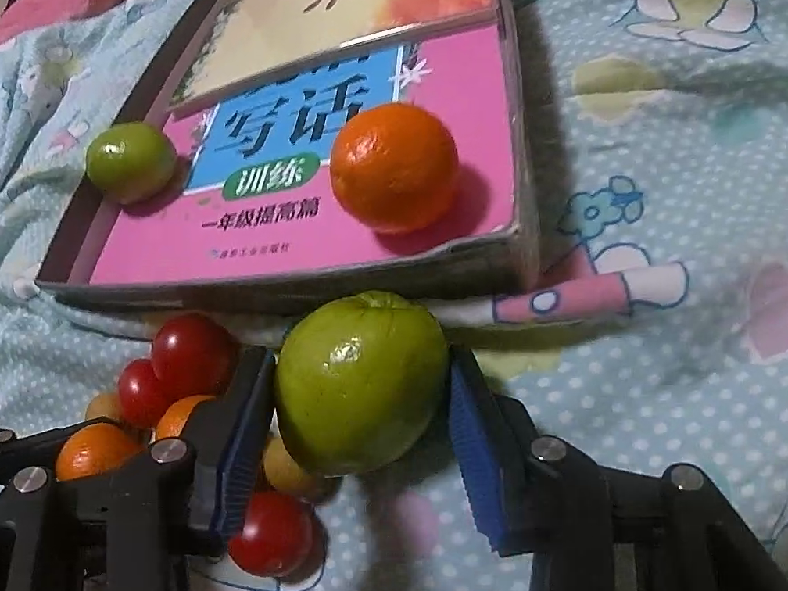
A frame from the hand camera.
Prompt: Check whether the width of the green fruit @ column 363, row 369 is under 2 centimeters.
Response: no

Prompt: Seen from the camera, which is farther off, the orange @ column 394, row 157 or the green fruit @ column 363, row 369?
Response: the orange

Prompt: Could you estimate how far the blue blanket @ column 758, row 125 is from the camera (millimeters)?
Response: approx. 128 millimeters

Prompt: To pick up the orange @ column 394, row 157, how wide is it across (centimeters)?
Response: approx. 3.8 centimeters

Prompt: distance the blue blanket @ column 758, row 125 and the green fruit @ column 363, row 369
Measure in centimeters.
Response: approx. 16.4 centimeters

